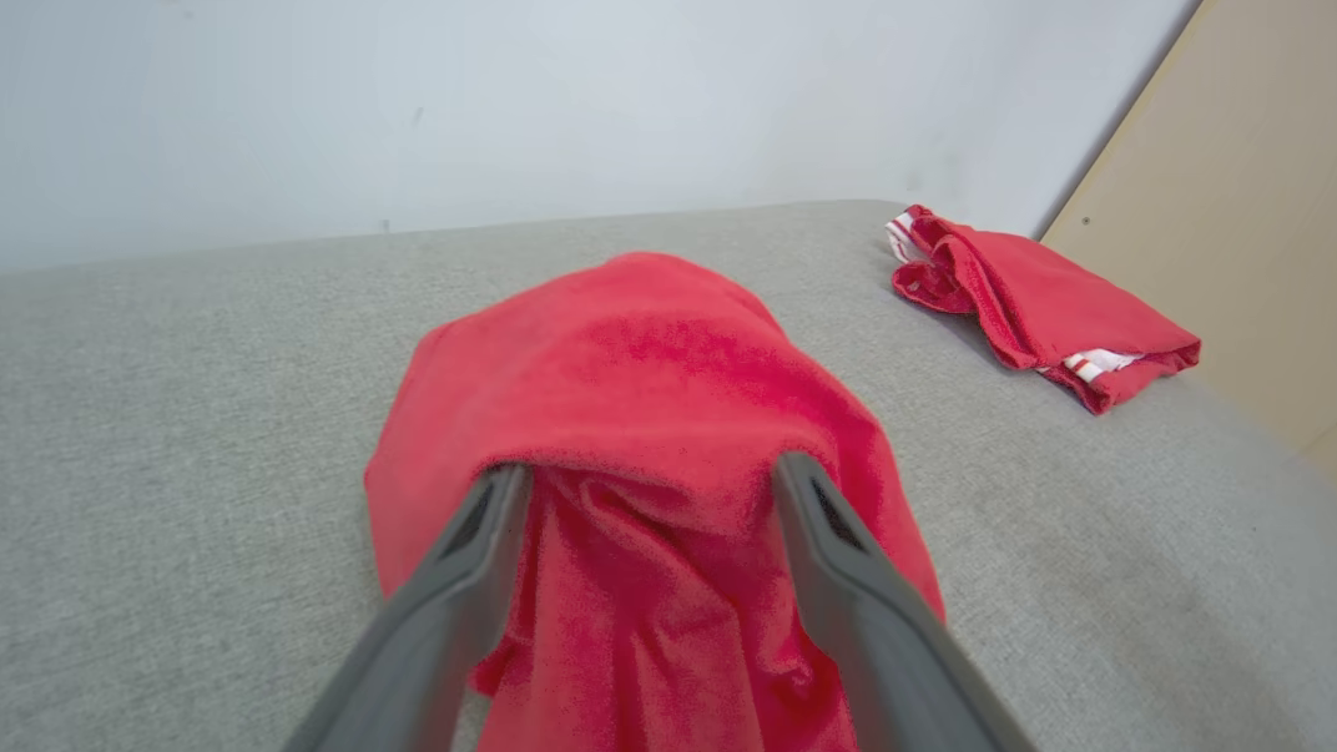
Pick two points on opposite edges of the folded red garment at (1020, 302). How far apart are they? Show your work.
Physical size ≈ 18.7 cm
Endpoints: (888, 230), (1157, 378)
Size in pixels = sqrt((1157 - 888)^2 + (378 - 230)^2) = 307 px
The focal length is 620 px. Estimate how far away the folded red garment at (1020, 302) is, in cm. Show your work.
Depth = focal length * physical size / size in pixels = 620 * 18.7 / 307 = 37.8 cm
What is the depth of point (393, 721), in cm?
6.1
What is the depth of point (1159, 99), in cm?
101.0
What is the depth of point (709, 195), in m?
0.697
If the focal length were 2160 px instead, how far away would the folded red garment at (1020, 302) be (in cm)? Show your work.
Depth = focal length * physical size / size in pixels = 2160 * 18.7 / 307 = 131.6 cm
